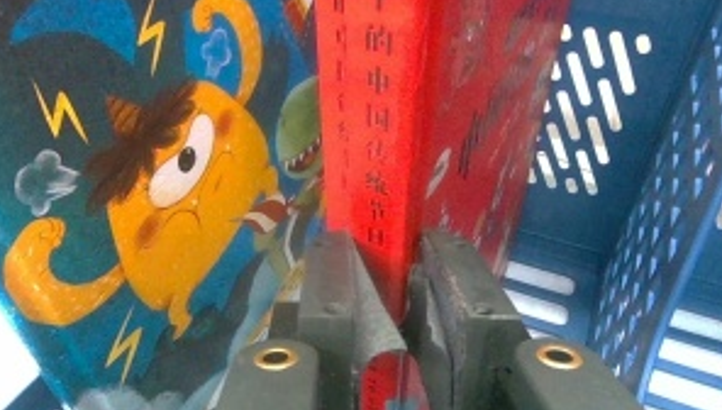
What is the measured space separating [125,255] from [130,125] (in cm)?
4.0

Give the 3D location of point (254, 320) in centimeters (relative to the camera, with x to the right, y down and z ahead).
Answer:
(-4.9, 5.4, 24.2)

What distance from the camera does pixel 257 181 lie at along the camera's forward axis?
8.49 inches

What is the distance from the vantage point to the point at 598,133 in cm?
26.4

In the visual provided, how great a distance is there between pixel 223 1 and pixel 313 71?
0.219 feet

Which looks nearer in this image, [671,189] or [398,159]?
[398,159]

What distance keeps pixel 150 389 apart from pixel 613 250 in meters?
0.230

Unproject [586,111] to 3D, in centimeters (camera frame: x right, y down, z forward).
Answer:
(10.8, -4.5, 26.1)

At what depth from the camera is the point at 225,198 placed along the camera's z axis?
199mm

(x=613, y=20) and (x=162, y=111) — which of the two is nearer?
(x=162, y=111)

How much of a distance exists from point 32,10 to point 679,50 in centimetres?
23.6

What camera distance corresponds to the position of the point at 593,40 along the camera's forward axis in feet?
0.795

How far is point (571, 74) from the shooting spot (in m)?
0.255

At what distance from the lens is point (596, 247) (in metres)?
0.300

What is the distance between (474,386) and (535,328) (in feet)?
0.715

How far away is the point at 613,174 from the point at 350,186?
0.219 m

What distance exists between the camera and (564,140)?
0.898 ft

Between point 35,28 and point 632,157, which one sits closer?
point 35,28

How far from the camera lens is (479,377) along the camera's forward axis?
0.249ft

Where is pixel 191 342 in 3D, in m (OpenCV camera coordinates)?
(-0.066, 0.054, 0.201)

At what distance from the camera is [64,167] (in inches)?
5.24

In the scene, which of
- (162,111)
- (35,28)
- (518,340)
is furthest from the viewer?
(162,111)

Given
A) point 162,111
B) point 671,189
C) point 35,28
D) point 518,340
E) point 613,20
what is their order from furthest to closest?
point 613,20, point 671,189, point 162,111, point 35,28, point 518,340
